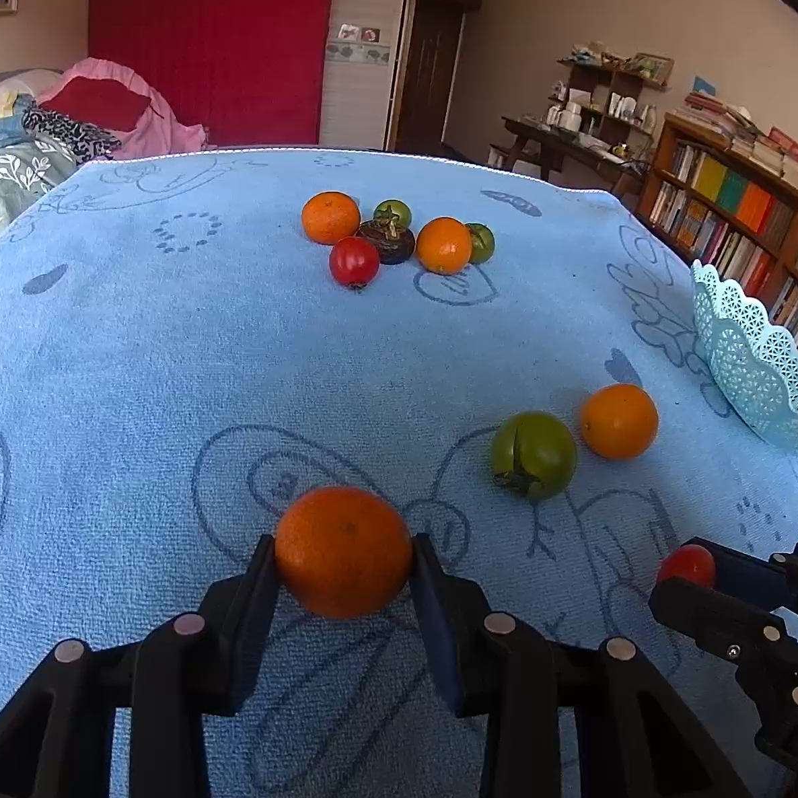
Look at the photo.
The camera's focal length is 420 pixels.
What's the z-distance of the blue towel from the camera? Measure in millimetres. Format: JSON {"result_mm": 157}
Before I pick it up, is the orange mandarin wider than 60 millimeters? Format: JSON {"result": false}
Depth of the orange mandarin from the viewer? Measure in millimetres. Format: JSON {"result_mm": 105}
From where this photo was taken, how far away is the tomato? Measure in millimetres. Format: JSON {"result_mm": 106}
